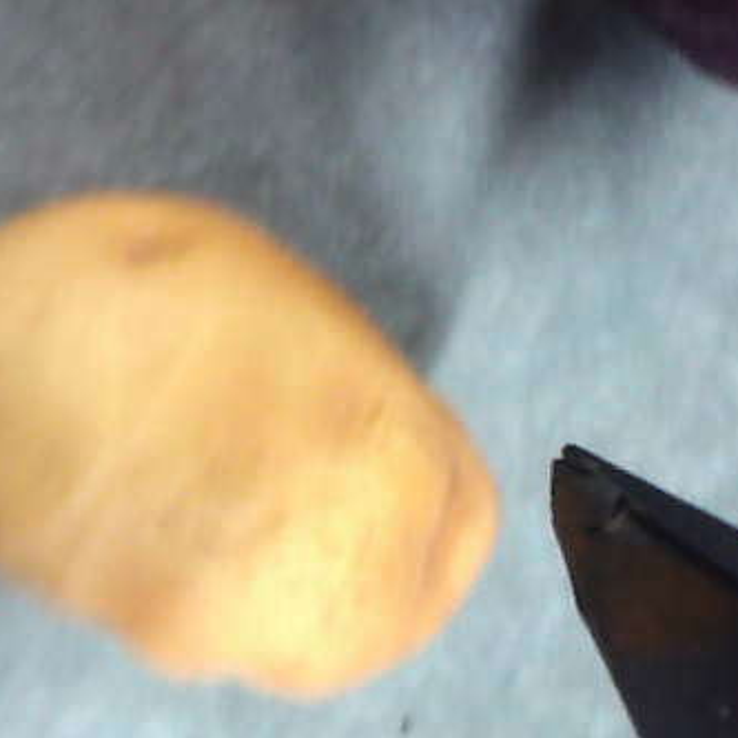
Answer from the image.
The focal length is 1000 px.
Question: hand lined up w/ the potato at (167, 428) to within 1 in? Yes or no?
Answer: Yes.

